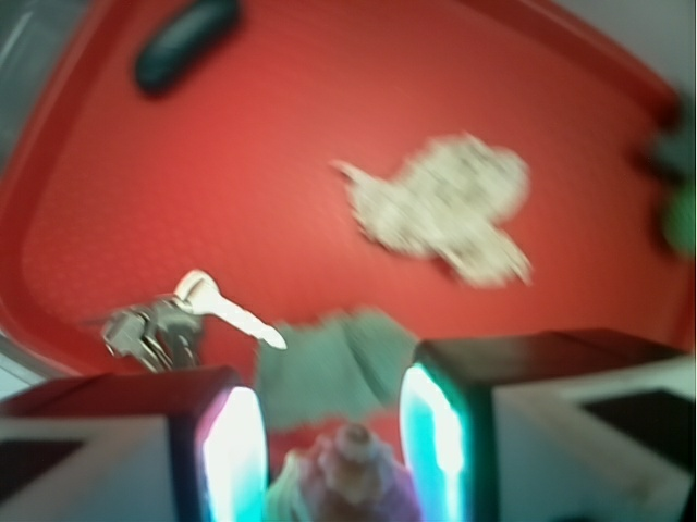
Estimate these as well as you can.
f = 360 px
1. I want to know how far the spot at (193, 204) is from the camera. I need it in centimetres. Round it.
19 cm.
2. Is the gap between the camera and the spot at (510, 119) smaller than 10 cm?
No.
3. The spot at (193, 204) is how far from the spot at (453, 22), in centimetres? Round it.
18 cm.
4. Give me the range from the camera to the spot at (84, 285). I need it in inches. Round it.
8 in.
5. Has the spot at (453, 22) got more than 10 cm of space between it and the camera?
Yes.
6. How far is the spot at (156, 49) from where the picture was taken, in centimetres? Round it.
18 cm.
